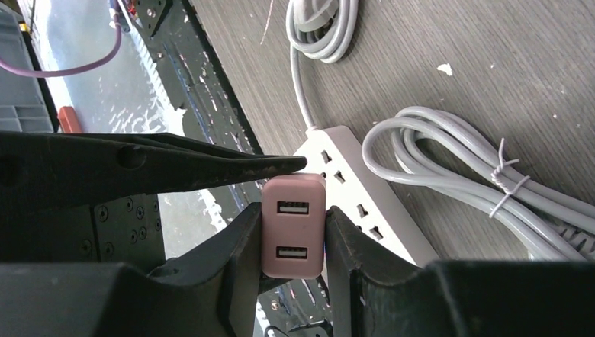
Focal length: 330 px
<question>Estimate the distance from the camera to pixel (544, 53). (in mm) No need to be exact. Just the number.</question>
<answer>180</answer>
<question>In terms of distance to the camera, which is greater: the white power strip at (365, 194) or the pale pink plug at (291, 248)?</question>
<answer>white power strip</answer>
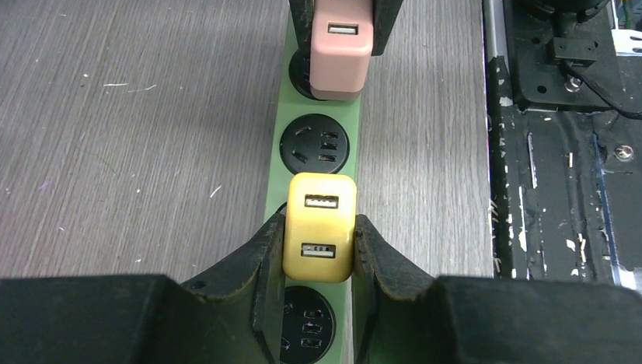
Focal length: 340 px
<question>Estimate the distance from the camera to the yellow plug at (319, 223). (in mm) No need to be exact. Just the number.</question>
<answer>123</answer>
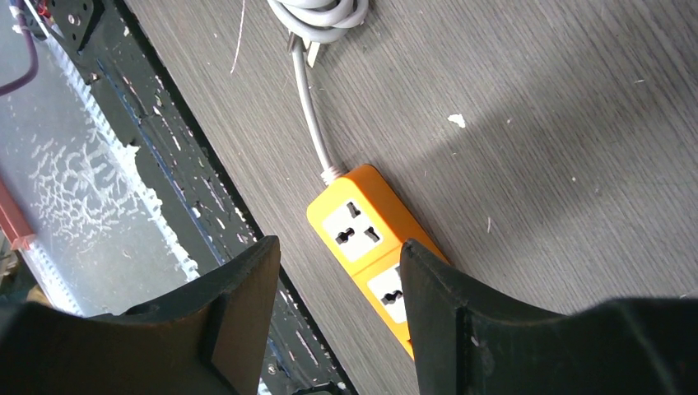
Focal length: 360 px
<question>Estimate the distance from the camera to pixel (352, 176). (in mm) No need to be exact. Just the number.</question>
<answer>219</answer>
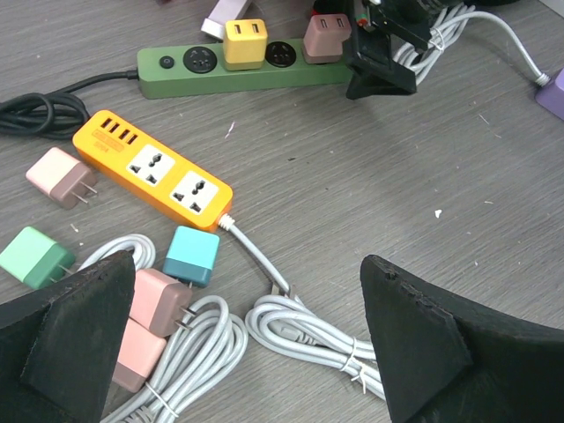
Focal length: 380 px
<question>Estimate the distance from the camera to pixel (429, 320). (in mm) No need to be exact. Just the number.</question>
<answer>93</answer>
